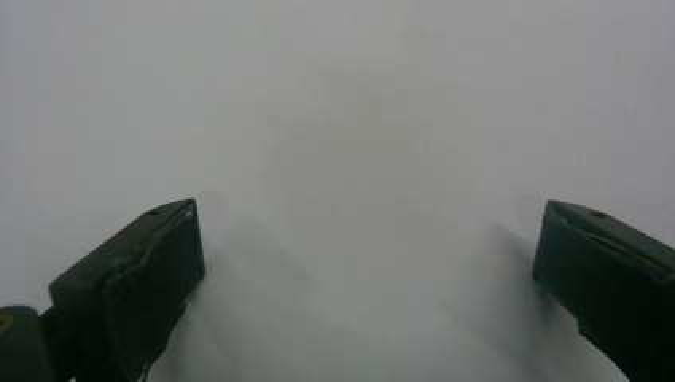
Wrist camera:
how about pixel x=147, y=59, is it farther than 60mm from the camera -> yes
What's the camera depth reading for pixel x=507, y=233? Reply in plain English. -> It's roughly 124mm from the lens.
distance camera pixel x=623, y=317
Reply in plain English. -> The depth is 66mm.
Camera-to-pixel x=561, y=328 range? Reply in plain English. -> 112mm, roughly.
